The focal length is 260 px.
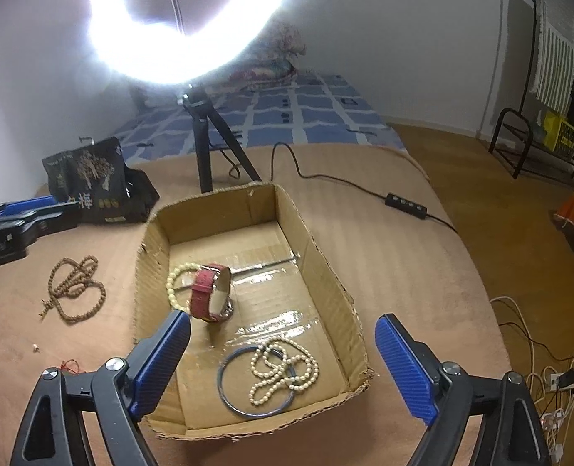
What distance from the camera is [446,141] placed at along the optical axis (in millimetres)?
1379

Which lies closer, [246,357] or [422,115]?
[246,357]

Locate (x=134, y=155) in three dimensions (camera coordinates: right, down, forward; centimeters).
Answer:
(-41.2, -21.4, 58.3)

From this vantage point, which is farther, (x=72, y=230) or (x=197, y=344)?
(x=72, y=230)

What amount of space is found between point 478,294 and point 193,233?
394mm

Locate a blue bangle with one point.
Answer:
(228, 393)

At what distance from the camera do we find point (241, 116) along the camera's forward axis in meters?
0.735

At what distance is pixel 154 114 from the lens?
879 mm

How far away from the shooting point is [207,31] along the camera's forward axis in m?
0.208

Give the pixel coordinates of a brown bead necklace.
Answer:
[75, 290]

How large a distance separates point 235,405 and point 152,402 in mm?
153

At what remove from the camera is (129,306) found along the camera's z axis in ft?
0.860

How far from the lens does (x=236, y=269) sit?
294mm

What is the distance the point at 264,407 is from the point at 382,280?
19.2cm

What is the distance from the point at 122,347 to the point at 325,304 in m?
0.231

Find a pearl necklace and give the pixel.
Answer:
(280, 369)

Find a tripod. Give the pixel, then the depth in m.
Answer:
(204, 144), 0.317 m

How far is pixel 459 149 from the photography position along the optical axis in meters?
1.308

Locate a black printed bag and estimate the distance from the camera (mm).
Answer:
(97,177), 327 mm

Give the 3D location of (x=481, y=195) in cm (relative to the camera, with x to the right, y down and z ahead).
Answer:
(94.2, -18.8, 97.1)

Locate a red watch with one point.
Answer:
[212,292]

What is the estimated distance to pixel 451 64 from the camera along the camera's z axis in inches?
45.21

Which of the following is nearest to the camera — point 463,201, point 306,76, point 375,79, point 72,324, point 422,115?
point 72,324
